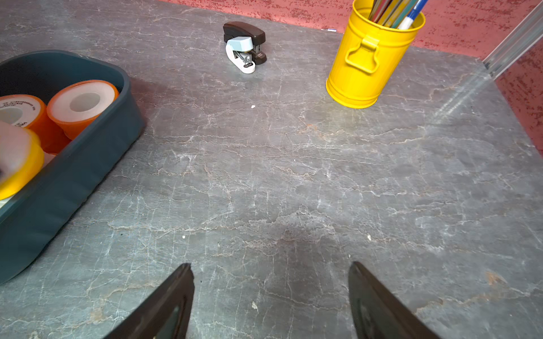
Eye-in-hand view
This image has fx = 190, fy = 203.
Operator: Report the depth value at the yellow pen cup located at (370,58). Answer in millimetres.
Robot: 252
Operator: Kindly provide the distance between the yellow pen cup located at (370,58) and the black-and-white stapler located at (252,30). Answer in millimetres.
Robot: 205
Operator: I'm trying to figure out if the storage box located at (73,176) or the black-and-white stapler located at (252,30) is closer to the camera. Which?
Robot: storage box
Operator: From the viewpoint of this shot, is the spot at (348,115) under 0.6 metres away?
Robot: yes
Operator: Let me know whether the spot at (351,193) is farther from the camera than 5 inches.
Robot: yes
